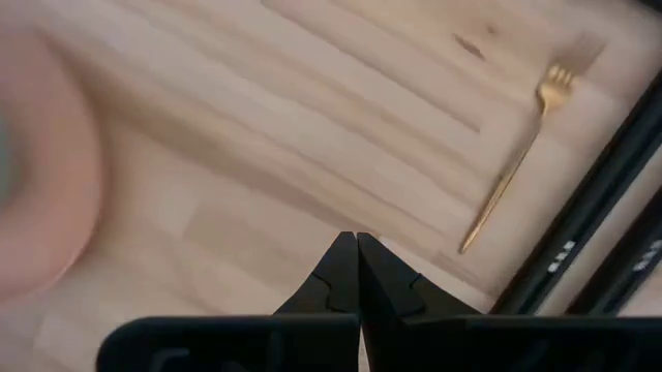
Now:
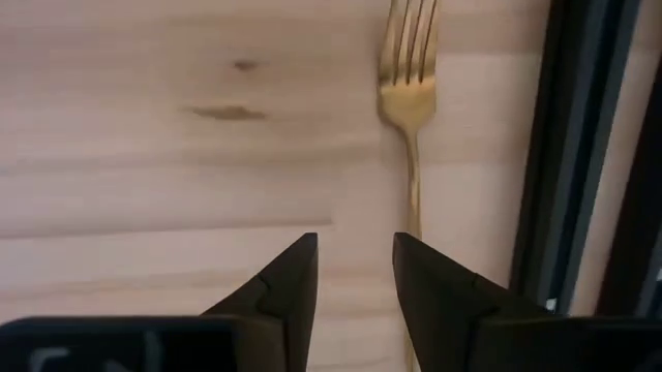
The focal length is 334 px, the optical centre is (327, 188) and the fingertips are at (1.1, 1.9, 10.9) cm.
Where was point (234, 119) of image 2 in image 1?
[470, 52]
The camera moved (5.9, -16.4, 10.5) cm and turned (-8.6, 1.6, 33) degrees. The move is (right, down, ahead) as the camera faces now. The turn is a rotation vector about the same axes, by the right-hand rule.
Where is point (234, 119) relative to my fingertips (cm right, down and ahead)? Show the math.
Same point in image 1: (470, 52)
Lens distortion: small
Without the rotation = (470, 52) rotated by (8.6, -1.6, -33) degrees = (353, -67)
Shift in y = -67 - 119 = -186 px
Pixels from centre = -67 - 188 = -255 px
Depth = (focal length · move down - pixels from centre · move ahead) / shift = (334 · (-16.4) - (-255) · 10.5) / (-186) = (-5477.6 - (-2677.5)) / (-186) = -2800.1 / (-186) = 15.1 cm
Right of the camera = (x - centre x) · depth / focal length = (234 - 327) · 15.1 / 334 = -4.2 cm
Down from the camera = (y - centre y) · depth / focal length = (119 - 188) · 15.1 / 334 = -3.1 cm
From the fingertips = (right, down, depth) - fingertips = (-4.2, -3.1, 15.1) - (1.1, 1.9, 10.9) = (-5.3, -5.0, 4.2) cm
If I closed now, would that point be between the fingertips? no
